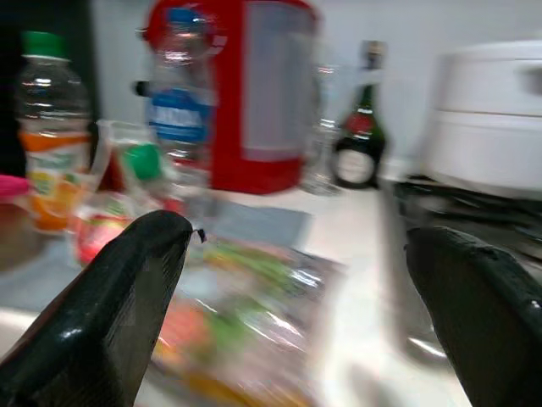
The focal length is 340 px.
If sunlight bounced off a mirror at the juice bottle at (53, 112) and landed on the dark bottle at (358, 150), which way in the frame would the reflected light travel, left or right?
Right
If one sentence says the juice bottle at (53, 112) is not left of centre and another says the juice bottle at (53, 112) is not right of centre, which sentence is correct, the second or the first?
The second
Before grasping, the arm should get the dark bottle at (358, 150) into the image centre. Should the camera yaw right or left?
Right
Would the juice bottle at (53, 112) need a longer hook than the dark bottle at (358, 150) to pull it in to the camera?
No
